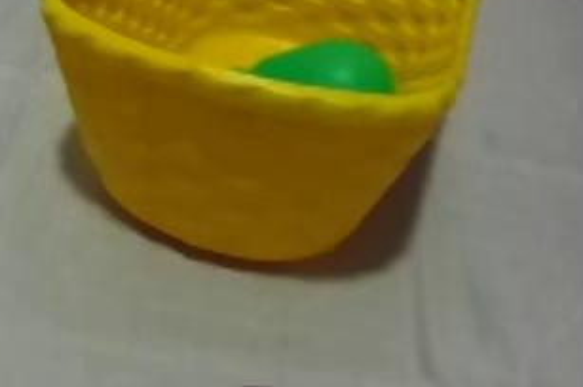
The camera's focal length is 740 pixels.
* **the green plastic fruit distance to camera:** 38.1 cm
